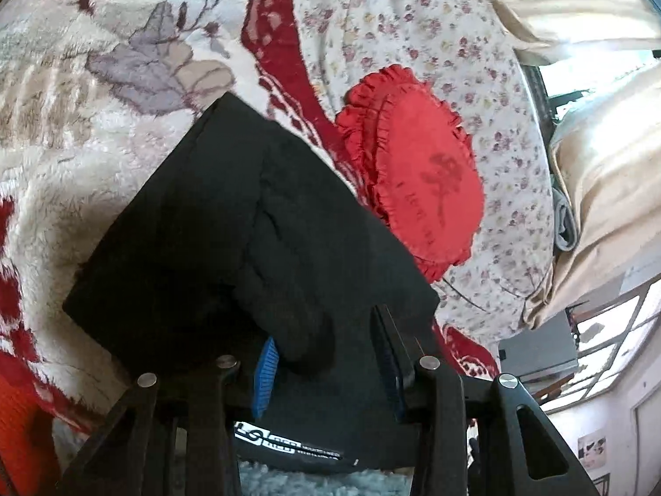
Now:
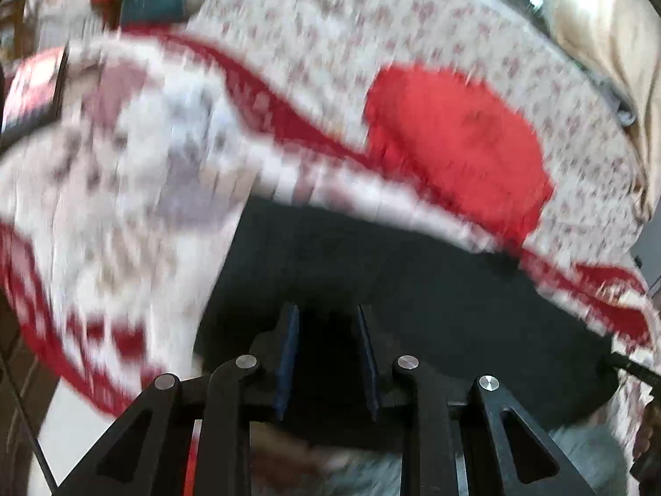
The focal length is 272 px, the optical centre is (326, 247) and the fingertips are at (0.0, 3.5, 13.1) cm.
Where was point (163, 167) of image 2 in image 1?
[140, 18]
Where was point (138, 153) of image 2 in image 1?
out of view
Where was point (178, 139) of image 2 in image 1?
out of view
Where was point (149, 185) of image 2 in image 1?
[113, 27]
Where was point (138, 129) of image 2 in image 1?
out of view
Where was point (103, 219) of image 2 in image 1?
[44, 35]
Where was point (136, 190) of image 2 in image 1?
[95, 25]
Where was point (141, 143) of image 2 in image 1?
out of view
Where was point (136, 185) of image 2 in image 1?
[101, 19]
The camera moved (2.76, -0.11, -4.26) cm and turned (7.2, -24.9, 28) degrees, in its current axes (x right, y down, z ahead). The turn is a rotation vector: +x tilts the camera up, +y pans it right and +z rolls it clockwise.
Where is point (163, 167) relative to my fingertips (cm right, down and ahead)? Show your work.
In image 1: (140, 18)
Lens distortion: too large to triangulate
Depth by eye ≈ 22.3 cm
Right of the camera ≈ -15.8 cm
Down from the camera ≈ -7.8 cm
Offset = (right, down, depth) - fingertips = (-15.8, -7.8, 22.3) - (0.0, 3.5, 13.1) = (-15.8, -11.3, 9.2) cm
Would the fingertips close on that exact spot? no
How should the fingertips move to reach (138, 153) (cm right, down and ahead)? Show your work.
In image 1: out of view, so can't triangulate
Depth by eye ≈ 19.8 cm
Right of the camera ≈ -17.5 cm
Down from the camera ≈ -8.7 cm
Offset = (right, down, depth) - fingertips = (-17.5, -8.7, 19.8) - (0.0, 3.5, 13.1) = (-17.5, -12.2, 6.7) cm
Would the fingertips close on that exact spot? no
